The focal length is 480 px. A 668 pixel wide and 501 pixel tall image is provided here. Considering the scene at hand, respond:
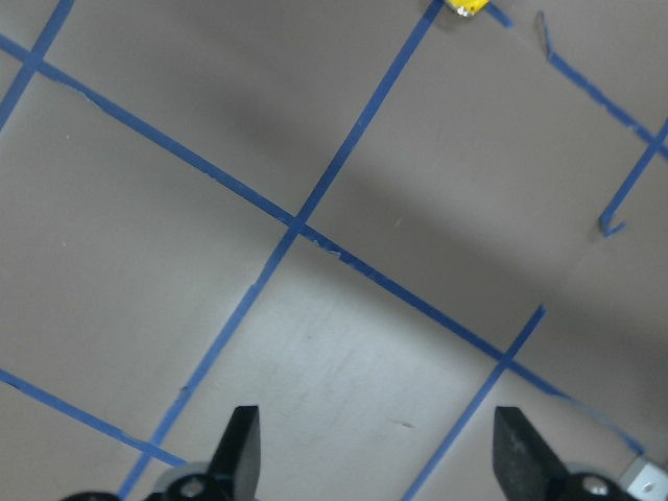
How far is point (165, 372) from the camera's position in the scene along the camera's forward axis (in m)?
0.433

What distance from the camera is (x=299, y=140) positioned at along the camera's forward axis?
1.352 ft

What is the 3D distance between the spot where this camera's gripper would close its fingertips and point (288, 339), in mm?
288

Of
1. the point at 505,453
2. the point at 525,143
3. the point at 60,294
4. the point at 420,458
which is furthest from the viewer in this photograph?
the point at 420,458

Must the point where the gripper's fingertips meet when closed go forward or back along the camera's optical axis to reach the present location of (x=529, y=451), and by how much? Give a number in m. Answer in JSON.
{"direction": "back", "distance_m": 0.038}

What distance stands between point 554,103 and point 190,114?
32.0 centimetres

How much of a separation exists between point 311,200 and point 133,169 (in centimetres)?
15.0

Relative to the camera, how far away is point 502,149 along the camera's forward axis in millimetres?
437

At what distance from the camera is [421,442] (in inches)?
18.82

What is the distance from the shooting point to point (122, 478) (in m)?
0.445

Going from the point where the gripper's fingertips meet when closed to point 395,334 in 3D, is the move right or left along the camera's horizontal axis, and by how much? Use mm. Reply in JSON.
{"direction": "right", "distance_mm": 41}

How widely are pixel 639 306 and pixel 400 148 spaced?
0.960 feet

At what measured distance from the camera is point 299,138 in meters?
0.412

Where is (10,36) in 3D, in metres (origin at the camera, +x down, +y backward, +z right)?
(-0.165, -0.370, -0.253)

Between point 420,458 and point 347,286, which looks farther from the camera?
point 420,458

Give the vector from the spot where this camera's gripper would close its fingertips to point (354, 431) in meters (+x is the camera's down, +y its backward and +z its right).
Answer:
(0.117, -0.306, 0.003)

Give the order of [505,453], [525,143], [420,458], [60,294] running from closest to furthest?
[505,453] < [60,294] < [525,143] < [420,458]

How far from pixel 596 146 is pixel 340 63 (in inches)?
9.79

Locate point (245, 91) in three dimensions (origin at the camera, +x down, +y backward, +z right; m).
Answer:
(-0.131, -0.400, -0.077)

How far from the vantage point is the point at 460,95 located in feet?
1.389

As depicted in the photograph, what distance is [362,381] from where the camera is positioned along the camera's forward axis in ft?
1.505

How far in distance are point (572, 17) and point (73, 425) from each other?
1.877ft

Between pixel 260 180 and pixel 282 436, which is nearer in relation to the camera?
pixel 260 180

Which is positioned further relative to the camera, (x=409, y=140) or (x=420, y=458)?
(x=420, y=458)

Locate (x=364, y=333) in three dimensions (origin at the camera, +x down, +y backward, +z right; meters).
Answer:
(0.078, -0.451, 0.024)

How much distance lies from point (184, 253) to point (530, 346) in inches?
13.38

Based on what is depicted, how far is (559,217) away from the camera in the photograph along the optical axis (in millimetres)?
455
